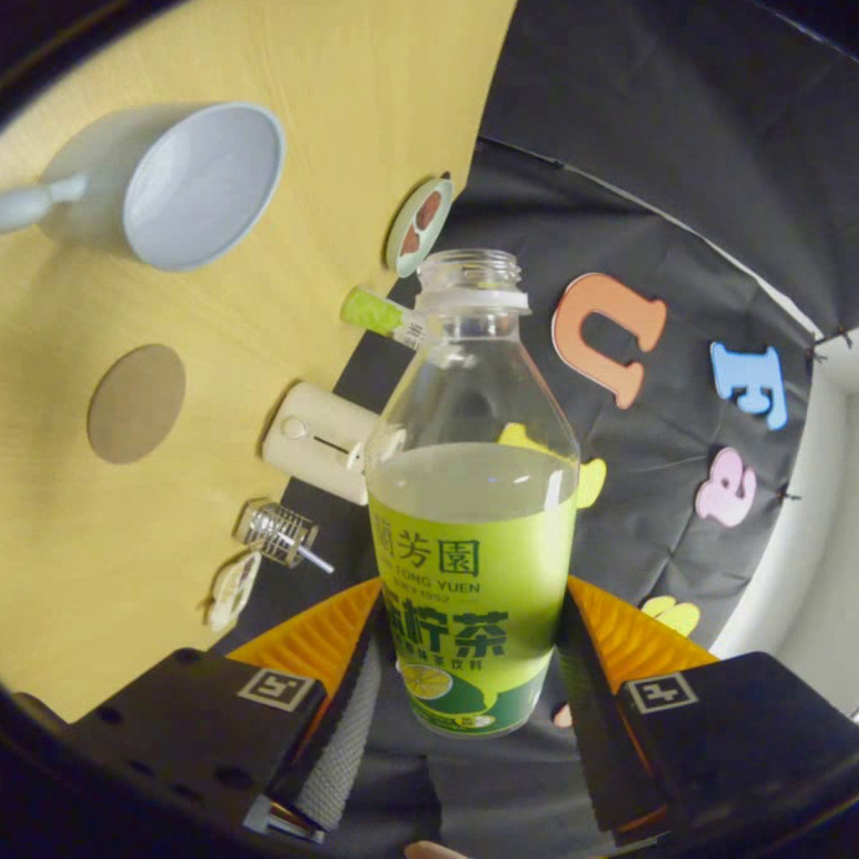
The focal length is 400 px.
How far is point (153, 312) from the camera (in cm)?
22.0
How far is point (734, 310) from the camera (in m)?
1.008
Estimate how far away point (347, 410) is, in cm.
52.2
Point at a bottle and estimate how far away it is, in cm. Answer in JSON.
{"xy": [471, 495], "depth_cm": 8.9}
